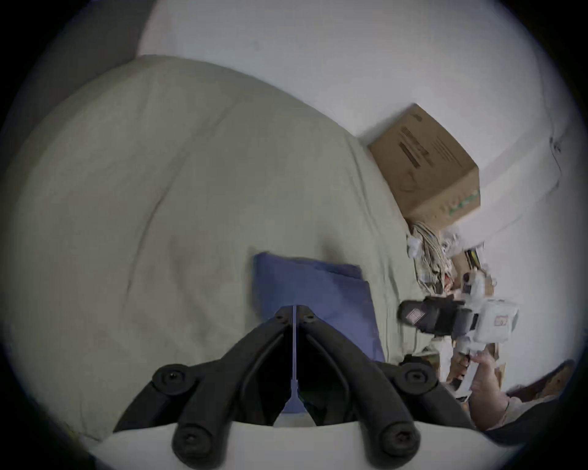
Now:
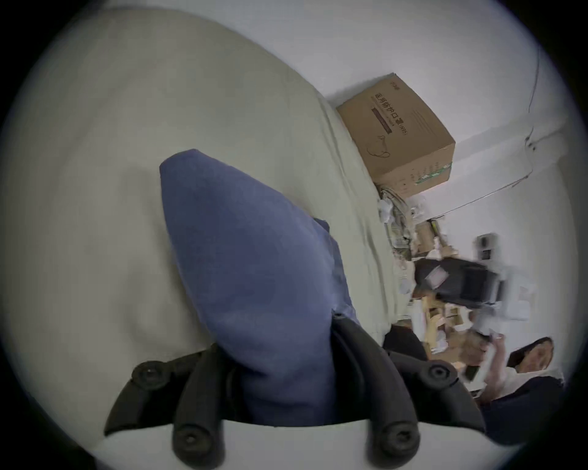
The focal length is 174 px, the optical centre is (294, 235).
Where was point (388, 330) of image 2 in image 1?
[402, 359]
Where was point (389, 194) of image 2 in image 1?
[419, 228]
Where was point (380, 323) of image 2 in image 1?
[395, 352]
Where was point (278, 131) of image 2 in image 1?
[307, 187]
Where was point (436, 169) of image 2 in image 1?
[465, 197]
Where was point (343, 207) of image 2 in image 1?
[364, 247]
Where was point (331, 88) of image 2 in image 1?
[363, 126]
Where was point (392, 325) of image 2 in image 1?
[408, 355]
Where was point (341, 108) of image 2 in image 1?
[372, 146]
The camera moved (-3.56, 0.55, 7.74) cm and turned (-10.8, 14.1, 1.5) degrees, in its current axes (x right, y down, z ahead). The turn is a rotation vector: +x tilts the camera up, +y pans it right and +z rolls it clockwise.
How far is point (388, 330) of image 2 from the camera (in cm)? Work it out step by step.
Match in image 1: (402, 359)
Lens distortion: too large to triangulate
Depth ≈ 35.8 cm
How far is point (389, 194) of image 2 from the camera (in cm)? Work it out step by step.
Match in image 1: (419, 228)
Lens distortion: too large to triangulate
Depth ≈ 75.7 cm
